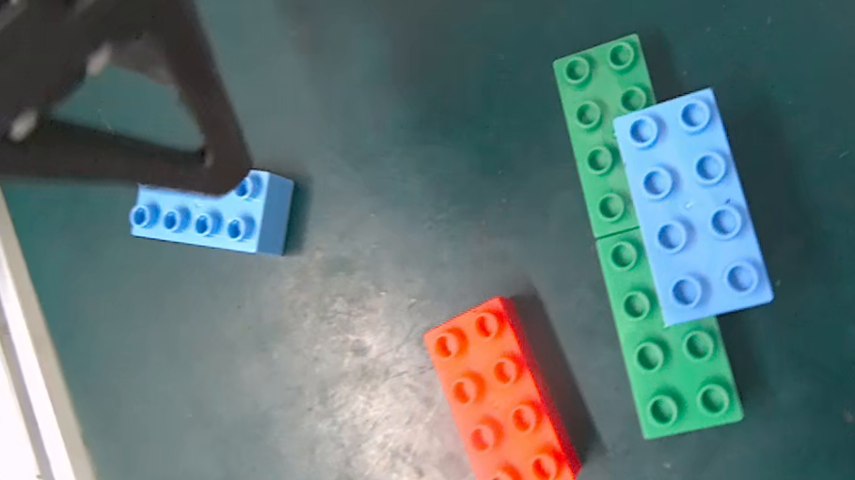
check: width of the blue brick seen at 705,255 < 6 cm?
=> Yep
